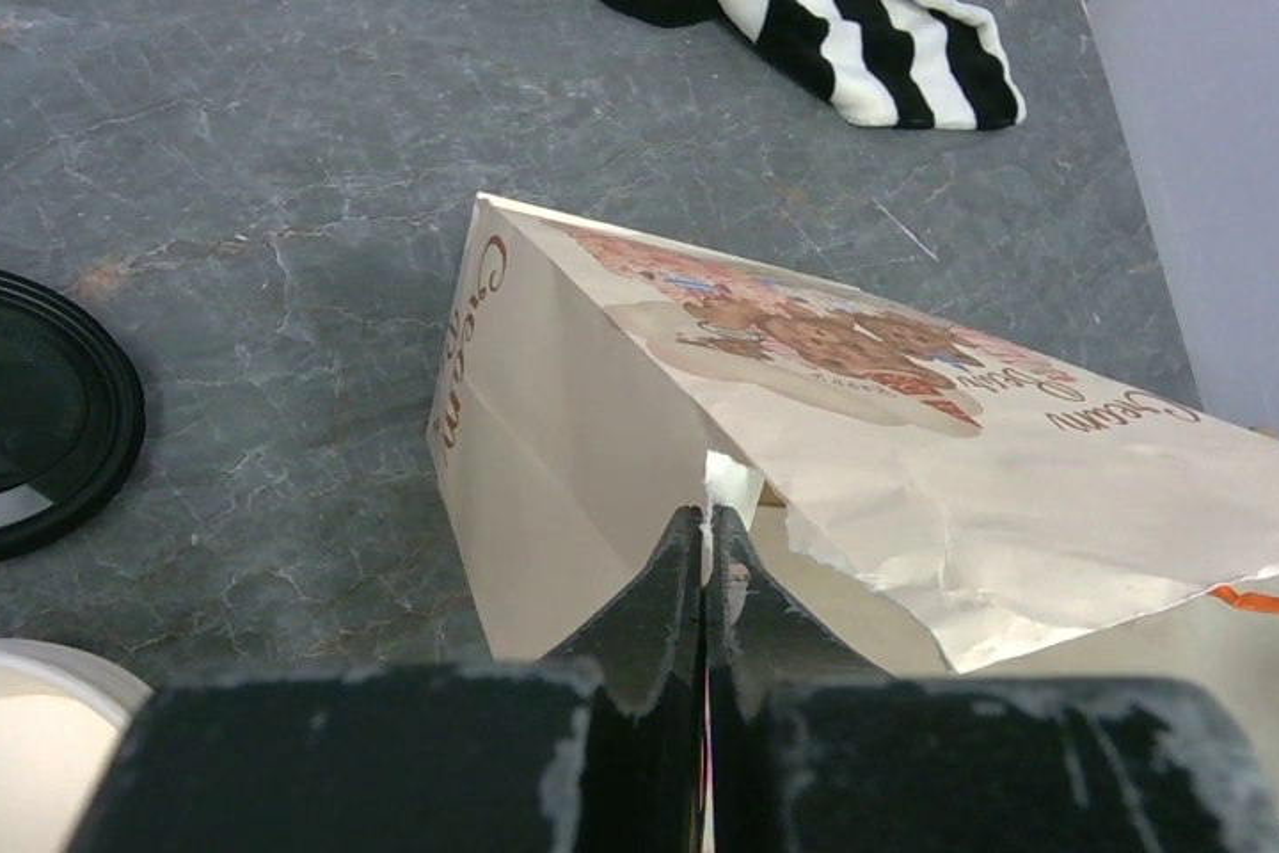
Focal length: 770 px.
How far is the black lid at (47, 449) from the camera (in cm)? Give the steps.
Real span ≈ 8.3 cm
Opposite edges: (47, 290), (47, 542)
Span in the image = 542 - 290 = 252 px
Distance = focal length × real span / span in the image = 770 × 8.3 / 252 = 25.4 cm
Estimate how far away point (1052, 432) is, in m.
0.205
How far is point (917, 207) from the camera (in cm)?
56.6
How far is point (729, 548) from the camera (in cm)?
11.9
